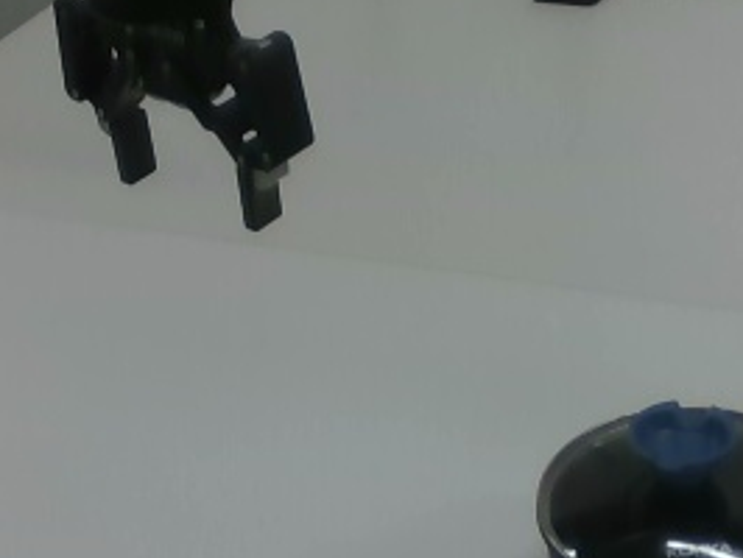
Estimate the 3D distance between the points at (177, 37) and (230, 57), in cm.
2.9
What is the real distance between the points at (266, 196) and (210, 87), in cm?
6.0
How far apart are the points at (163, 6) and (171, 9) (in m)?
0.004
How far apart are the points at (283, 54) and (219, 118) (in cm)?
4.7
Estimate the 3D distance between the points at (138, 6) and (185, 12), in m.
0.022
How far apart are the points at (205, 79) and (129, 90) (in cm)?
6.5
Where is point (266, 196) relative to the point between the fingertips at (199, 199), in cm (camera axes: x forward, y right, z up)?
-4.8, 3.7, -0.3
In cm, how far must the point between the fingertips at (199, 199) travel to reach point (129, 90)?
6.7
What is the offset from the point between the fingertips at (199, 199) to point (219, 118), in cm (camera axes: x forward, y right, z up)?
-6.8, 1.5, 3.3
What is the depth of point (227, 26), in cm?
80.0
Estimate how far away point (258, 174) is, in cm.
82.5
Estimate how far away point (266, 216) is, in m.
0.838
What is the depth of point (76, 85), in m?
0.880
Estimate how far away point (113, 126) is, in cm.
88.0
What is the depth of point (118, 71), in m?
0.841
